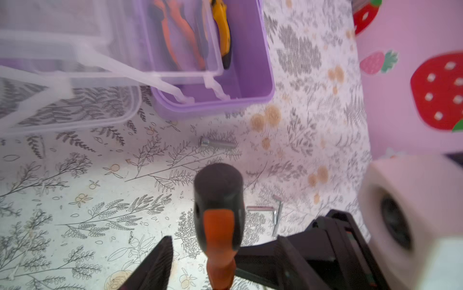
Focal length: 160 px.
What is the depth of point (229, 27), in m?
0.267
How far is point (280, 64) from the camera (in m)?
0.334
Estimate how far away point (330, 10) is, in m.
0.439
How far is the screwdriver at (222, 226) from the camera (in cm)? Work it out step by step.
Real size ≈ 2.2 cm
Opposite edges: (195, 226), (243, 226)
Size in pixels = 243 - 195 = 48 px
Depth = focal length * real size / size in pixels = 160 * 2.2 / 48 = 7.3 cm
